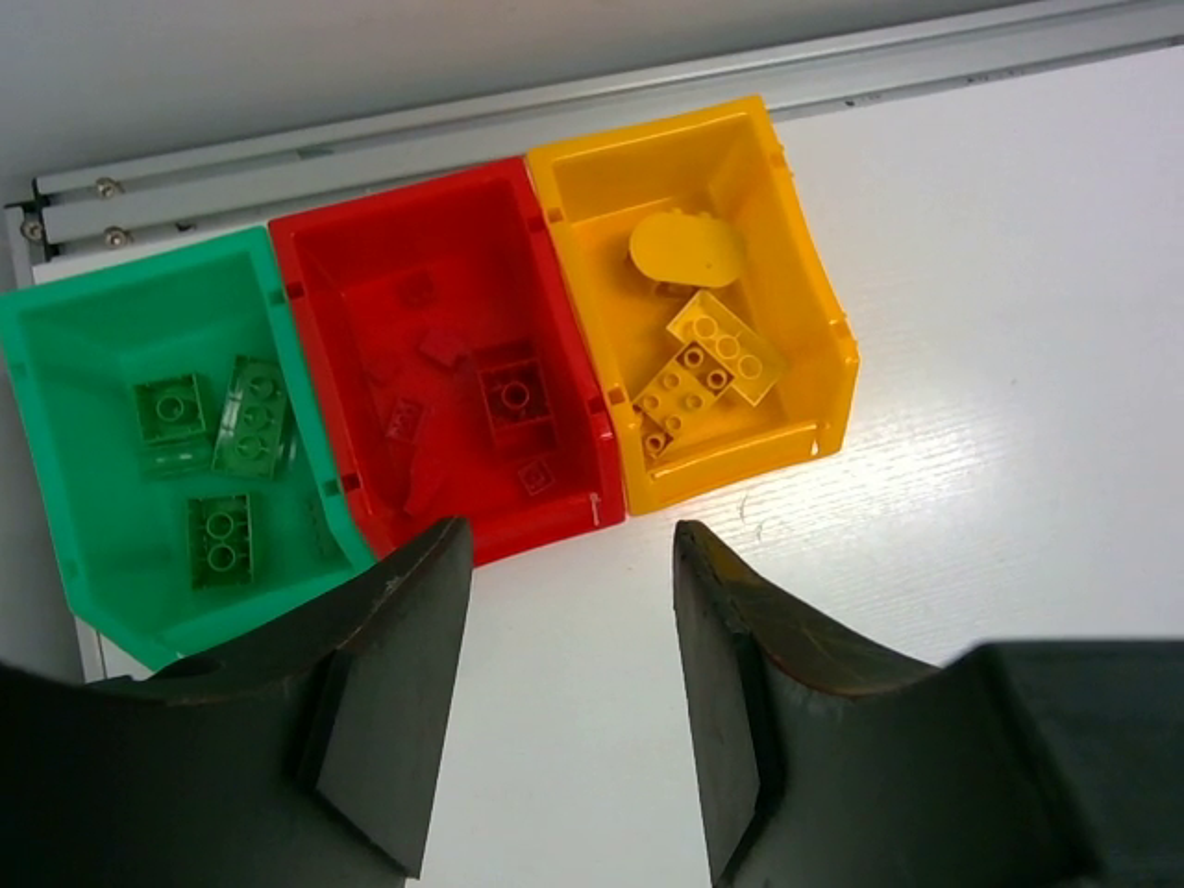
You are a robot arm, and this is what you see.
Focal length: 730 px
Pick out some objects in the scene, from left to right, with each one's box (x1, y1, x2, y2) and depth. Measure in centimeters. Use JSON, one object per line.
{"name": "green plastic bin", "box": [0, 228, 374, 668], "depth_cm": 34.3}
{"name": "metal rail", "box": [37, 0, 1184, 255], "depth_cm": 41.3}
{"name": "green toy block", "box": [133, 374, 213, 446], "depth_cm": 36.8}
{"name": "green toy block", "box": [137, 437, 213, 479], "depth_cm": 37.4}
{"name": "green toy block", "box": [187, 496, 253, 590], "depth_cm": 36.1}
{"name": "green toy block", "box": [213, 357, 289, 479], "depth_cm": 37.7}
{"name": "red plastic bin", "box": [270, 159, 625, 562], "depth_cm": 39.3}
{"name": "red toy block", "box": [387, 398, 427, 444], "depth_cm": 38.5}
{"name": "red toy block", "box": [401, 450, 448, 518], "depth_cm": 37.9}
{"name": "red toy block", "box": [418, 327, 468, 372], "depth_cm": 38.4}
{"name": "red toy block", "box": [518, 459, 555, 496], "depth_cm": 38.0}
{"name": "yellow plastic bin", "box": [527, 98, 858, 514], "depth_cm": 39.2}
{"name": "yellow toy block", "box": [629, 211, 744, 287], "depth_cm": 37.9}
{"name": "yellow toy block", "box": [635, 344, 733, 459], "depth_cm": 37.3}
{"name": "yellow toy block", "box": [666, 290, 784, 405], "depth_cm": 38.8}

